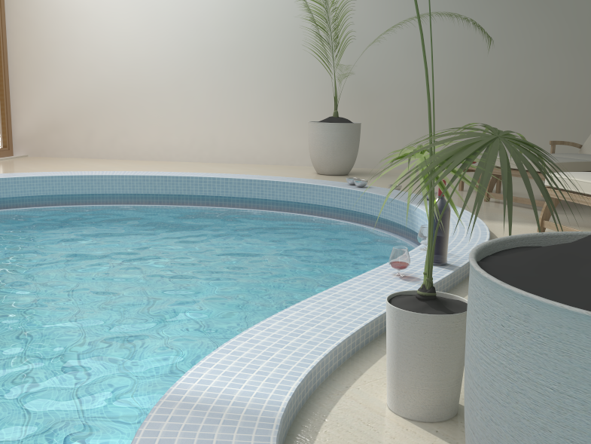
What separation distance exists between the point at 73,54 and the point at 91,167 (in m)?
2.06

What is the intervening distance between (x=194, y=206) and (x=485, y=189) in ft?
19.5

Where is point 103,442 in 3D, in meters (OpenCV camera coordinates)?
(-0.65, 0.75, 2.24)

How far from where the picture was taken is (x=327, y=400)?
2018 mm

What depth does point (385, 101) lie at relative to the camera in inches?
359

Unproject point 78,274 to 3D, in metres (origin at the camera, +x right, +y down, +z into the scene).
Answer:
(-1.43, 0.34, 4.37)

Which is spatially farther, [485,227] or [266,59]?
[266,59]

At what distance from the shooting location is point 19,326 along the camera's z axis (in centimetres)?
334

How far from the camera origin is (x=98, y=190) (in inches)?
280

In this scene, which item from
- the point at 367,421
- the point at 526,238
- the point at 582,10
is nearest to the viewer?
the point at 526,238

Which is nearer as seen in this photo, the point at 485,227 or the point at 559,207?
the point at 485,227

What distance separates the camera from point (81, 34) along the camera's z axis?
373 inches

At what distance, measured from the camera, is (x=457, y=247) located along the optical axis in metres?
3.88

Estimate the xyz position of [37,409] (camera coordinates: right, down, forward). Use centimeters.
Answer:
(-96, 70, 246)

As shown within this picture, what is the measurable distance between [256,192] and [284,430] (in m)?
5.39

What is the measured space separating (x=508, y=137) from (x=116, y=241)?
14.1ft

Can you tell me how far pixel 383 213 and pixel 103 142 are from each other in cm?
527

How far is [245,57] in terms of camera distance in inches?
364

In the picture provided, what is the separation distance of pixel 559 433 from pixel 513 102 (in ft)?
28.4

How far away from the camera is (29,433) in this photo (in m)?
2.28

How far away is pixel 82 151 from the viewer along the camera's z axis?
385 inches

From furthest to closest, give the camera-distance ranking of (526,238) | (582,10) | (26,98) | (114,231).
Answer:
(26,98), (582,10), (114,231), (526,238)
